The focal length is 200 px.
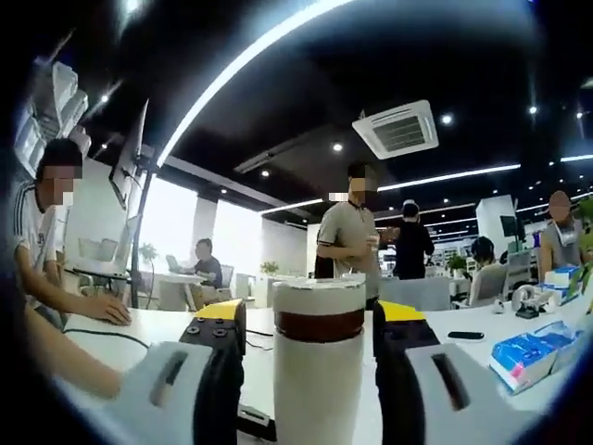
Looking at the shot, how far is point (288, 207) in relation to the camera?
5.124 meters

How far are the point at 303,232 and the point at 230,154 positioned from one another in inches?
153.02

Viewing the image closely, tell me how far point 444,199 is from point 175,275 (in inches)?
236.82

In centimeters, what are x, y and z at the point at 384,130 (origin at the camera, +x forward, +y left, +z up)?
(213.8, -95.3, 106.8)

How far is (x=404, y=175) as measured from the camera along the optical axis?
3.646 m

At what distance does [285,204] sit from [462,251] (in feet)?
18.513

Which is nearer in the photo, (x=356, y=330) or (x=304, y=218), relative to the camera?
(x=356, y=330)

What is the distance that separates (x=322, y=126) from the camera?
2.616 meters

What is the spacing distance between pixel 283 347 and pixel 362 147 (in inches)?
129.11

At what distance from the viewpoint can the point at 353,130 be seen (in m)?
2.642

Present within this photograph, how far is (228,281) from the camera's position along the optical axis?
8.004 ft

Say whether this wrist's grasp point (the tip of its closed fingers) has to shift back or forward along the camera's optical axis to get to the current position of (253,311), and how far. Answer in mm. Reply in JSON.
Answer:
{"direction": "forward", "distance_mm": 656}

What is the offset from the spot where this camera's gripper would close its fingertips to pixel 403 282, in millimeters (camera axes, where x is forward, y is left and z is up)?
(891, -560, -337)

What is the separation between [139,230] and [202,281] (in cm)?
153.0

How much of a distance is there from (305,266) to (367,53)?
5.959 meters

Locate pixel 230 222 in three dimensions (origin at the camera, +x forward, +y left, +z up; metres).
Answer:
(4.744, 1.968, -0.172)

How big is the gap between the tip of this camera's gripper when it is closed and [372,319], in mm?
765

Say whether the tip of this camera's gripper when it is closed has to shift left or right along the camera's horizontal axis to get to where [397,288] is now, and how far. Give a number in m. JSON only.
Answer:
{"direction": "right", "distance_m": 0.521}

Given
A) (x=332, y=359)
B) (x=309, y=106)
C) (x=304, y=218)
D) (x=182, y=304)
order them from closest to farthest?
(x=332, y=359)
(x=182, y=304)
(x=309, y=106)
(x=304, y=218)

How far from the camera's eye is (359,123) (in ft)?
6.864

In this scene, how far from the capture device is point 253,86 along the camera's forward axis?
1.932 m

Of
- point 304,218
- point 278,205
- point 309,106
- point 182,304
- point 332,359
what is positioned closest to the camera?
point 332,359

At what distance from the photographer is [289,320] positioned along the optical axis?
92mm

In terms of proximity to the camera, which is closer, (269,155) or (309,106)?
(309,106)

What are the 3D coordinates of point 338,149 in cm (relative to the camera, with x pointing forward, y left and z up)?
(310.4, -52.1, 110.6)

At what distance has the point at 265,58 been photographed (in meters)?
1.557

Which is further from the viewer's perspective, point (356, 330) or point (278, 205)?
point (278, 205)
